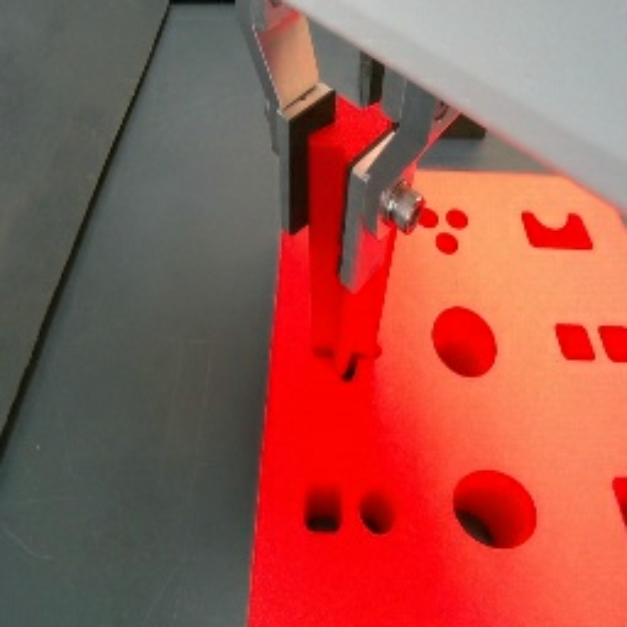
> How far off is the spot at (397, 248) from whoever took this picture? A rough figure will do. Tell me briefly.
The depth of the spot at (397, 248) is 25 cm.
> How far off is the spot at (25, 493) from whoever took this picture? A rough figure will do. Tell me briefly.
The depth of the spot at (25, 493) is 23 cm.
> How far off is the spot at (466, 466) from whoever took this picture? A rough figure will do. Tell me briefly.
The depth of the spot at (466, 466) is 18 cm.
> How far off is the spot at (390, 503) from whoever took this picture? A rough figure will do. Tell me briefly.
The depth of the spot at (390, 503) is 18 cm.
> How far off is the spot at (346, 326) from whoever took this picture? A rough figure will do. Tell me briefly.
The depth of the spot at (346, 326) is 18 cm.
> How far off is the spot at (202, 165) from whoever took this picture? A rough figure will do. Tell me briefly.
The depth of the spot at (202, 165) is 37 cm.
